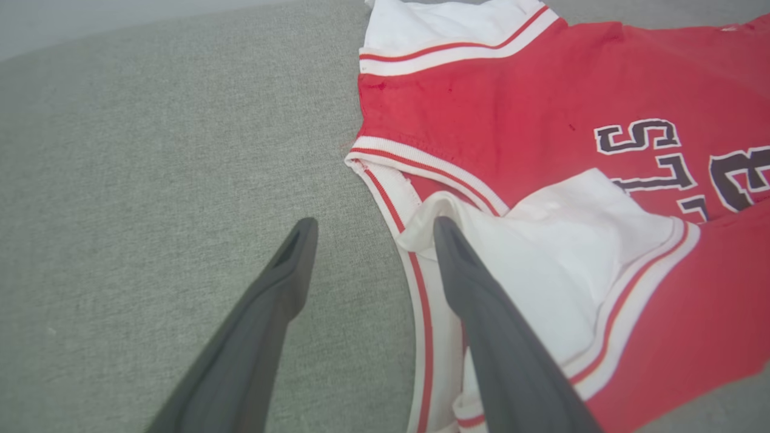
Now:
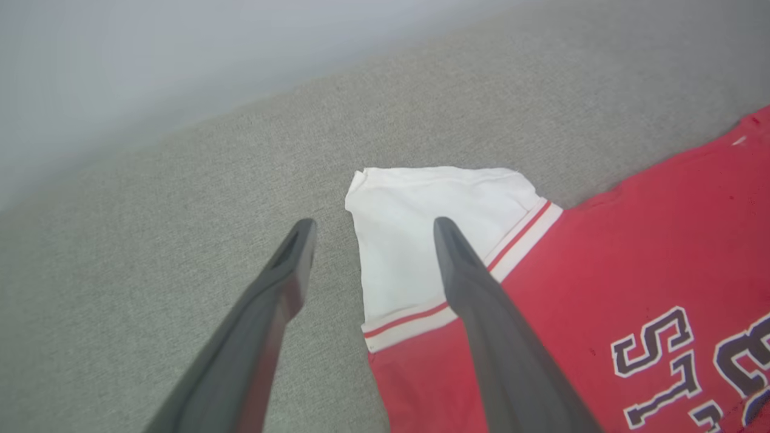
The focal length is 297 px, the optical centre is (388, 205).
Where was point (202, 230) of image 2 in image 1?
[259, 67]
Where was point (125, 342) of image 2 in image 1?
[151, 144]
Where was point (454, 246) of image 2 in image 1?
on the gripper
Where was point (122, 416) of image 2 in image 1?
[125, 210]
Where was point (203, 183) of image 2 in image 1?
[268, 33]
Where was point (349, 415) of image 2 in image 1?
[386, 253]
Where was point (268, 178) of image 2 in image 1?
[335, 39]
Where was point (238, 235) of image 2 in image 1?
[295, 76]
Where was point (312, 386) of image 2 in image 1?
[348, 217]
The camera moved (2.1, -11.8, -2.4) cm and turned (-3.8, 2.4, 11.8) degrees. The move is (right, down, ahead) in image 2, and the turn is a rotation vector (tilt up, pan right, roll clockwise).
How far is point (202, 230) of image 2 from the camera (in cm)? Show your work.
Match in image 1: (259, 67)
Lens distortion: small
Corrected for the turn = (259, 67) rotated by (3.8, -2.4, -11.8) degrees = (210, 72)
Parallax in y = 72 − 230 = -158 px
Pixels from centre = 72 − 205 = -133 px
Depth = (focal length × move down − pixels from centre × move ahead) / parallax = (297 × (-11.8) − (-133) × (-2.4)) / (-158) = (-3504.6 − 319.2) / (-158) = -3823.8 / (-158) = 24.2 cm
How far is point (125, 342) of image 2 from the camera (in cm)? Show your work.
Match in image 1: (151, 144)
Lens distortion: too large to triangulate
Depth by eye ≈ 20.4 cm
